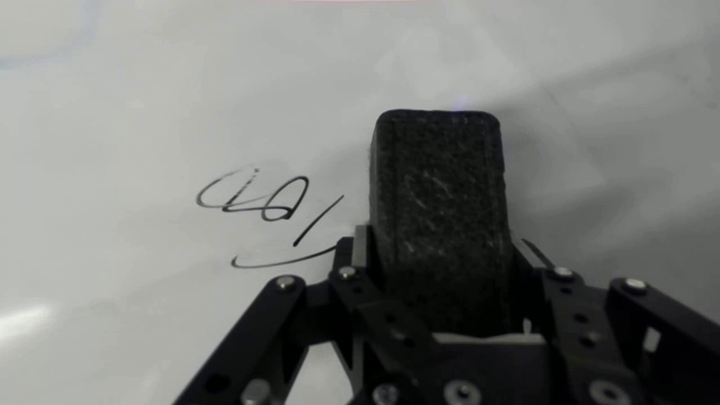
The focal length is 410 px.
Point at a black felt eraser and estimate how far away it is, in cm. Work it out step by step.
Location: (439, 185)
Opposite edges: (371, 226), (507, 219)
Size in the image = sqrt((507 - 371)^2 + (226 - 219)^2) = 136 px
Actual size: about 4.8 cm
Depth = focal length * actual size / size in the image = 410 * 4.8 / 136 = 14.5 cm
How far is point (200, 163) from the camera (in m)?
0.158
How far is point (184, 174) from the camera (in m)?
0.155
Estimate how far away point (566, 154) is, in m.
0.250
